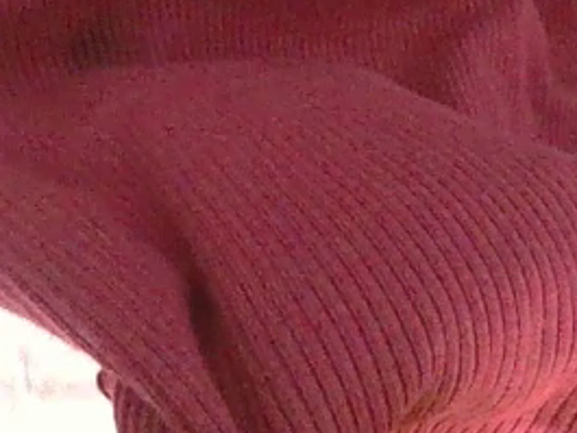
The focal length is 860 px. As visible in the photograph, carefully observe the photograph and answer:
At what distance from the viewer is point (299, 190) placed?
9.2 cm

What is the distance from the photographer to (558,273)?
3.52 inches

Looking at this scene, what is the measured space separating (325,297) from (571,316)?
0.028m

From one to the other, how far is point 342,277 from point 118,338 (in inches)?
0.86

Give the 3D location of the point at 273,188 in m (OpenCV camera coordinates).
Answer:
(-0.002, -0.003, 0.092)

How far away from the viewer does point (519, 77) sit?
0.588 feet

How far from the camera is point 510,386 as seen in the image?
90mm

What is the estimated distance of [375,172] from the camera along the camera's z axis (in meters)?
0.094

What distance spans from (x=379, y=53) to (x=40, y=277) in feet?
0.321

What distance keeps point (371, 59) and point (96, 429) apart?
0.108m

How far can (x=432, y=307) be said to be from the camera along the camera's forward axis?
0.273 ft

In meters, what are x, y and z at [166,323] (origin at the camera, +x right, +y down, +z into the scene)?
(-0.011, 0.010, 0.079)

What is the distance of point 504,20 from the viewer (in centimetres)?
17.5

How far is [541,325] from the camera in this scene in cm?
8.8
